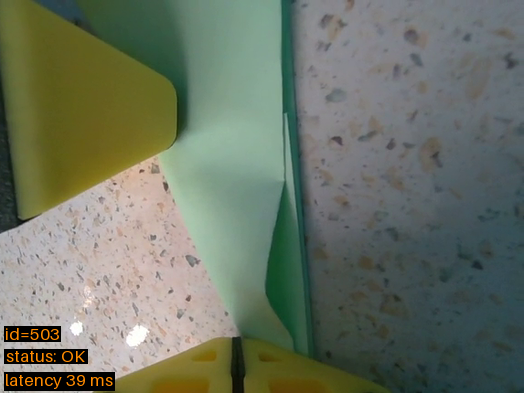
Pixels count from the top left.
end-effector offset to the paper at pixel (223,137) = Left 4mm, up 53mm, forward 14mm
